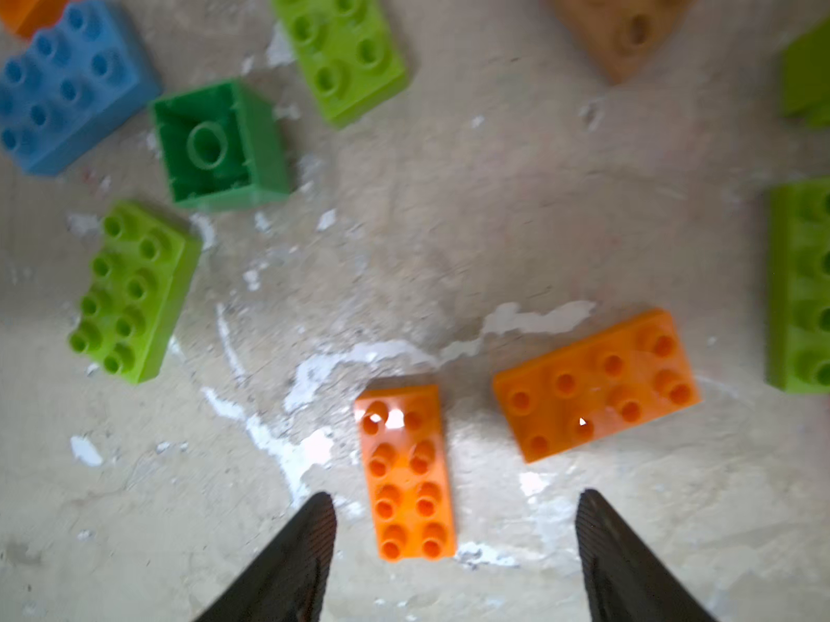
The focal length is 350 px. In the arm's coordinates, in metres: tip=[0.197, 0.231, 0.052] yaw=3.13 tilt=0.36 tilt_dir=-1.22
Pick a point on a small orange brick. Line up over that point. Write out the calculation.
Small orange brick: pixel (409, 470)
Where the gripper would land: (470, 431)
Gap right in the image ≈ -0.021 m
Gap up in the image ≈ -0.009 m
Image right, in the arm's axes = (cos(yaw), sin(yaw)) = (cos(3.13), sin(3.13)) = (-1.000, 0.012)
Image up, in the arm's axes = (-sin(yaw), cos(yaw)) = (-0.012, -1.000)
Move = gap right × image right + gap up × image up = -0.021 × (-1.000, 0.012) + (-0.009) × (-0.012, -1.000) = (0.021, 0.009) m
Goal = tip + move = (0.197, 0.231) + (0.021, 0.009) = (0.218, 0.240) m
Length of the move = √(0.021² + 0.009²) = 0.023 m
Already lined up (within 0.02 m)? 0.023 ≥ 0.02, so no
